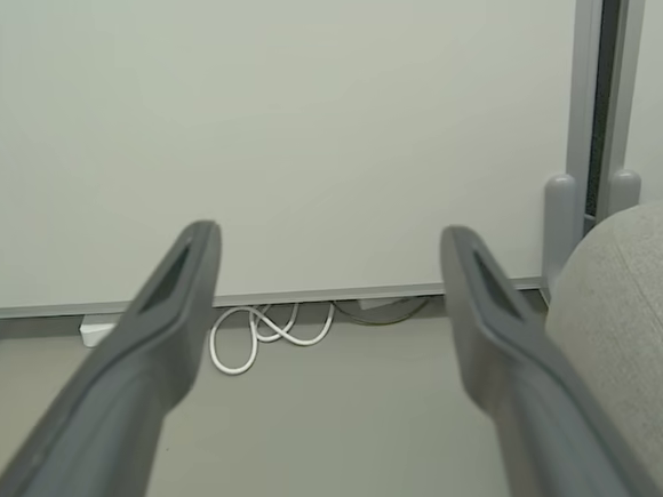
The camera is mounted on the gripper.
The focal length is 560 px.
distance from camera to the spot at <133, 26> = 69 cm
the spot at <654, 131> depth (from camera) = 70 cm
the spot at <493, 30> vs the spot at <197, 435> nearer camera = The spot at <493, 30>
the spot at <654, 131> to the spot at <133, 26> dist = 68 cm
